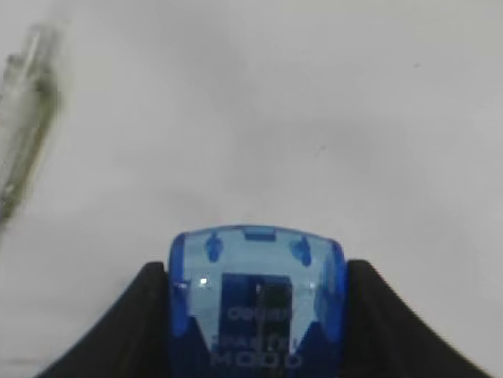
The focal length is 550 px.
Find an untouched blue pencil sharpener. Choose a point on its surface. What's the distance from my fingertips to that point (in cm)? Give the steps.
Where the fingertips would meet: pixel (252, 276), depth ≈ 12.1 cm
Untouched blue pencil sharpener: pixel (259, 291), depth ≈ 10.6 cm
Forward = object depth − fingertip depth = 10.6 − 12.1 = -1.5 cm
Right of the fingertips ≈ 0.2 cm
Down from the fingertips ≈ 0.0 cm
Total distance = √(forward² + right² + down²) = √((-1.5)² + 0.2² + 0.0²) = 1.5 cm
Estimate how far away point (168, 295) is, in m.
0.102
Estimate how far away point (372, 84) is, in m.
0.172
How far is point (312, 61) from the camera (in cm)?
16.8
